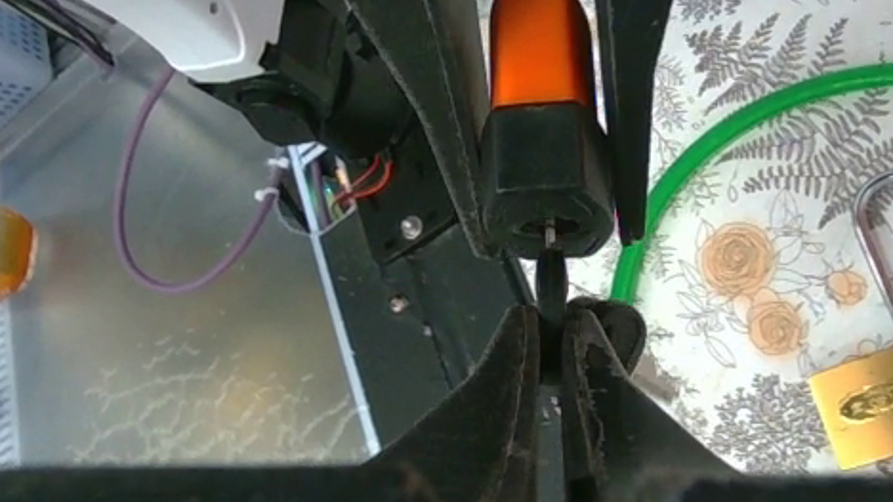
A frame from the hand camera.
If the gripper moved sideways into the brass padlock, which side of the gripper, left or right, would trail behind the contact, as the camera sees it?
left
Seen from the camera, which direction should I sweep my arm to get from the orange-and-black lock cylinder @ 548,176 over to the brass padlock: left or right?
right
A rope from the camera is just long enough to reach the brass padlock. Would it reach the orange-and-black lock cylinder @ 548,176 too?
yes
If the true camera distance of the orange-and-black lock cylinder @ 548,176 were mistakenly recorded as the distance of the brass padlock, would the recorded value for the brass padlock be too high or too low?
too low
